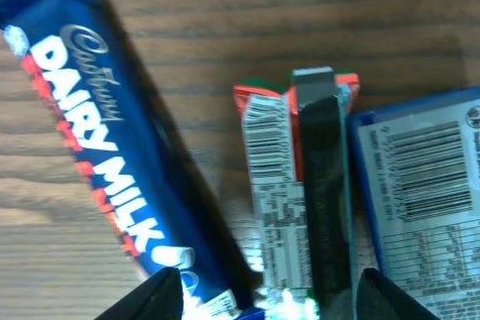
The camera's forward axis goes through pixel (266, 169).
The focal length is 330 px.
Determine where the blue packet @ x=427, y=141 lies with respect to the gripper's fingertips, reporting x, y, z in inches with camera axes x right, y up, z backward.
[1.8, 1.6, 0.2]
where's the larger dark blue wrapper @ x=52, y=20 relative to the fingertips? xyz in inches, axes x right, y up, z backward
[-2.6, 3.1, -0.2]
